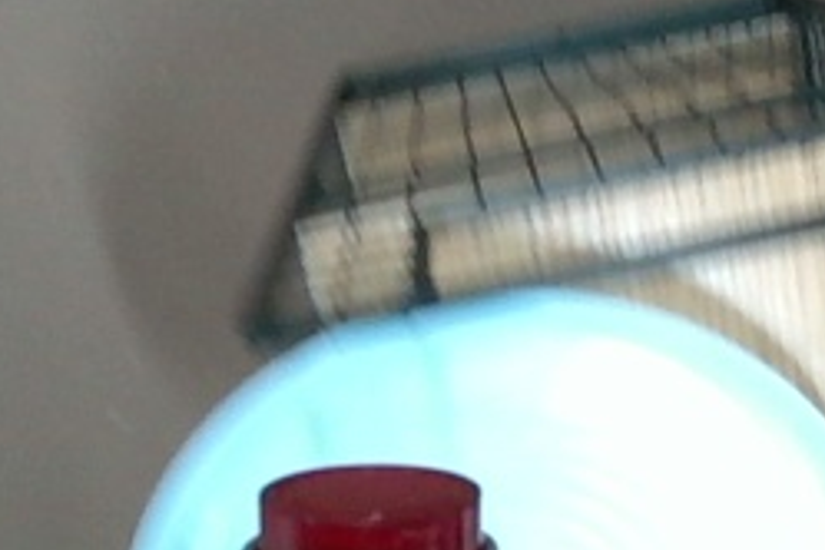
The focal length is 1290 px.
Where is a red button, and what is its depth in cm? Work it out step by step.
Pixel: (362, 521)
Opposite edges: (263, 526), (478, 526)
Size in the image = 478 - 263 = 215 px
True size: about 2.2 cm
Distance from the camera = focal length * true size / size in the image = 1290 * 2.2 / 215 = 13.2 cm
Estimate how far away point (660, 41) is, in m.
0.422
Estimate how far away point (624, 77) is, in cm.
41.0
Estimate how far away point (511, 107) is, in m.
0.402
